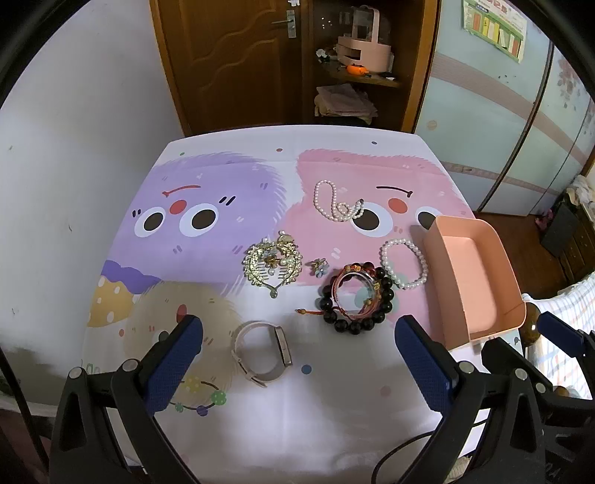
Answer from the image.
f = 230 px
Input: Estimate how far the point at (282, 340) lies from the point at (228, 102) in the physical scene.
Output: 150.0 centimetres
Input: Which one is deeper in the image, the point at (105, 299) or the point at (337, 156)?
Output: Looks like the point at (337, 156).
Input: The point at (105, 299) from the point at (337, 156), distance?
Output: About 47.9 centimetres.
